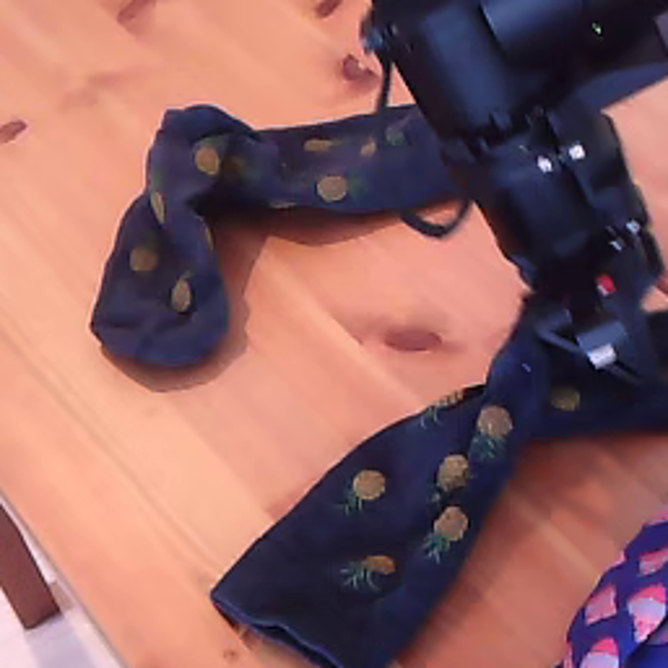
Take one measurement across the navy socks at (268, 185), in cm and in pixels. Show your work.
Actual size ≈ 18.7 cm
Edges: (100, 290), (394, 107)
Apparent size = √((394 − 100)² + (290 − 107)²) = 346 px
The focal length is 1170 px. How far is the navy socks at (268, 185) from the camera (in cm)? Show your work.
Distance = focal length × actual size / apparent size = 1170 × 18.7 / 346 = 63.2 cm
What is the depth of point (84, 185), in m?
0.651
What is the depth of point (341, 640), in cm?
46.1
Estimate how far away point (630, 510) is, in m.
0.515
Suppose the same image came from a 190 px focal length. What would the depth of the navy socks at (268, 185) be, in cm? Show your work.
Distance = focal length × actual size / apparent size = 190 × 18.7 / 346 = 10.3 cm
